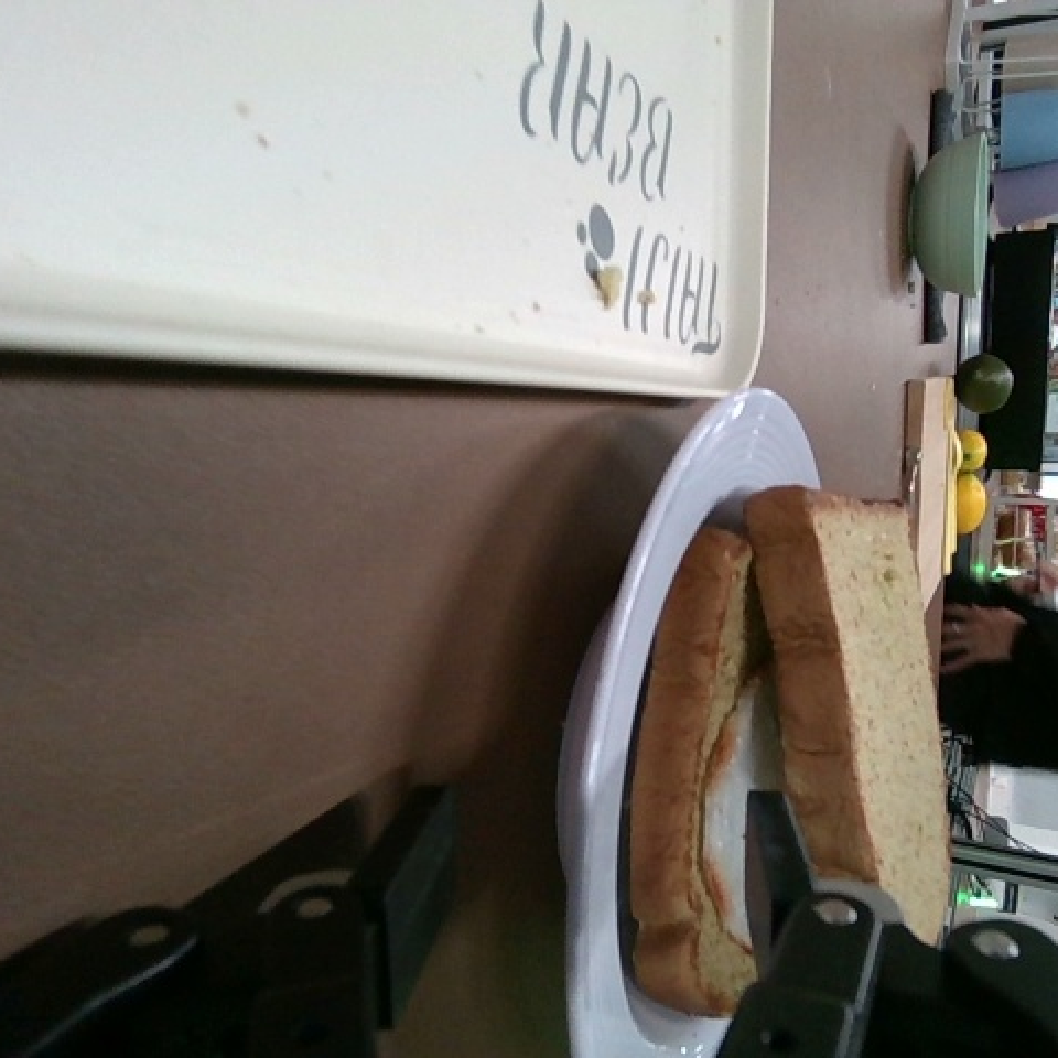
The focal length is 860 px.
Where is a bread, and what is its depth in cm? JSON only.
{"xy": [713, 644], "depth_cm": 22.6}
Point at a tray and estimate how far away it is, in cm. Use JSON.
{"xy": [316, 186], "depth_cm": 13.2}
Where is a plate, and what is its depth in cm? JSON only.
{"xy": [746, 446], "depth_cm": 24.0}
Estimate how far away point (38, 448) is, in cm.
9.8
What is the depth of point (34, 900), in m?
0.101
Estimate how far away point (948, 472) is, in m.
1.007
